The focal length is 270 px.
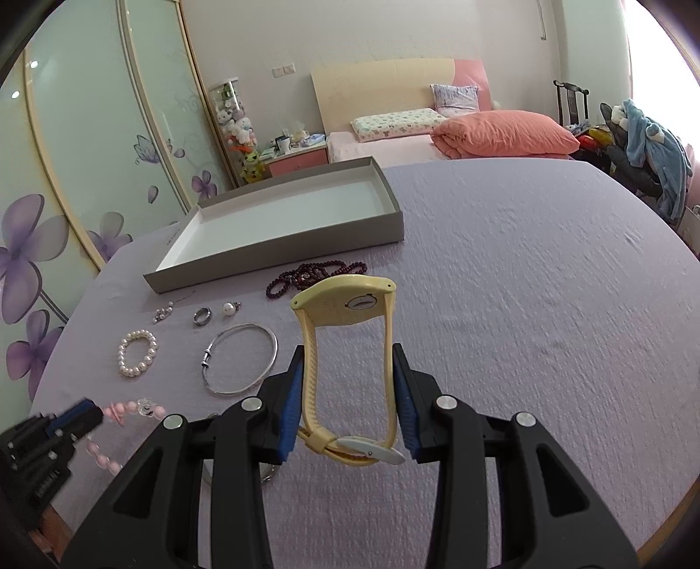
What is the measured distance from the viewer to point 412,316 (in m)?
0.204

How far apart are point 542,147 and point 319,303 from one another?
4.560ft

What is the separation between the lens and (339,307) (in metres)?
0.117

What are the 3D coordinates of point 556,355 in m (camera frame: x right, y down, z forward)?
(0.150, 0.051, 0.148)

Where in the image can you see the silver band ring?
(202, 316)

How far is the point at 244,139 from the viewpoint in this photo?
5.799 ft

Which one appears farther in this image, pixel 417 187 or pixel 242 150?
pixel 242 150

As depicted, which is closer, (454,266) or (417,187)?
(454,266)

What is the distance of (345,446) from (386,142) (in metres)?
1.774

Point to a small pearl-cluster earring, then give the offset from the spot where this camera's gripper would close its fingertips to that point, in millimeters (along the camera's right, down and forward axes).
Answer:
(163, 313), offset (-221, -2, 134)

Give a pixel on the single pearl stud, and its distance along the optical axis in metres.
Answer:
(229, 309), 0.238 metres

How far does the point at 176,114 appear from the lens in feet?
4.117

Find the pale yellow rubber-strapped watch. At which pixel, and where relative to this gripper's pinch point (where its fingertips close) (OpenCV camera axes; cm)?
(346, 302), offset (-0.2, -2.9, -1.4)

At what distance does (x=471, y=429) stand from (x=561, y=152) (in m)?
1.508

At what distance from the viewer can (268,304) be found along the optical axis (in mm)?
244

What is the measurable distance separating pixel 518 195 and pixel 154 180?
1.576 meters

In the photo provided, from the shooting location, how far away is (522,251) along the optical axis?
23.1cm

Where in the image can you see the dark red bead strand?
[315, 274]

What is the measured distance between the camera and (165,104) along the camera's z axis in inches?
43.52

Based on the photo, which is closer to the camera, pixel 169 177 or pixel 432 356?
pixel 432 356

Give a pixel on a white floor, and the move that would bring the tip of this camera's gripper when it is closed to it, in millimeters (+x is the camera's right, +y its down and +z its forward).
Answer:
(280, 219), offset (-97, -127, 235)

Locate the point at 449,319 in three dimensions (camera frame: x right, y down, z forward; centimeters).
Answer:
(7.7, 2.7, 19.4)

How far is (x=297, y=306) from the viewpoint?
118 mm
